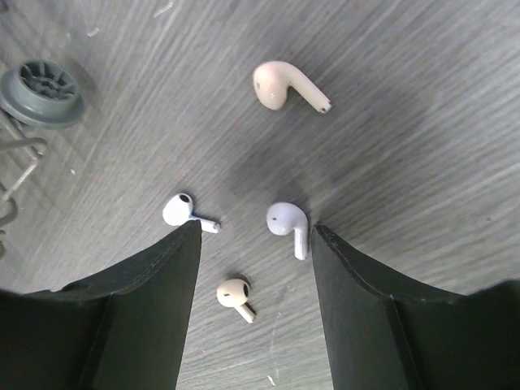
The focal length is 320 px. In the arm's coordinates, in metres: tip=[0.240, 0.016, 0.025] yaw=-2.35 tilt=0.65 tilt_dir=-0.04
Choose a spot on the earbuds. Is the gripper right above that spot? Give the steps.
Earbuds: pixel (287, 221)
Spot straight below the gripper: (267, 220)
Error right in the picture ≈ 0.014 m
Error up in the picture ≈ 0.007 m
Picture right, in the arm's axes = (cos(yaw), sin(yaw)) = (cos(-2.35), sin(-2.35)) = (-0.703, -0.711)
Picture up, in the arm's axes = (-sin(yaw), cos(yaw)) = (0.711, -0.703)
Move = error right × picture right + error up × picture up = 0.014 × (-0.703, -0.711) + 0.007 × (0.711, -0.703) = (-0.005, -0.015) m
Target = tip + move = (0.240, 0.016) + (-0.005, -0.015) = (0.235, 0.001) m
Distance to move = √((-0.005)² + (-0.015)²) = 0.016 m
Lined up (within 0.02 m)? 0.016 < 0.02, so yes
